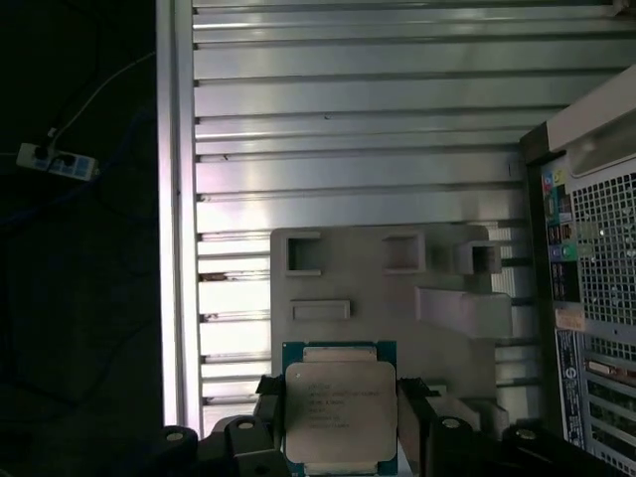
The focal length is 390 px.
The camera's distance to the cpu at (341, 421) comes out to 14.3 cm.
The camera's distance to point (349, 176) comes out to 39.8 cm.
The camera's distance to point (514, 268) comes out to 39.6 cm.
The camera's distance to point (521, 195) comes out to 40.1 cm.
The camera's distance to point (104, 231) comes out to 119.4 cm.
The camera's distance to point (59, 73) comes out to 123.9 cm.
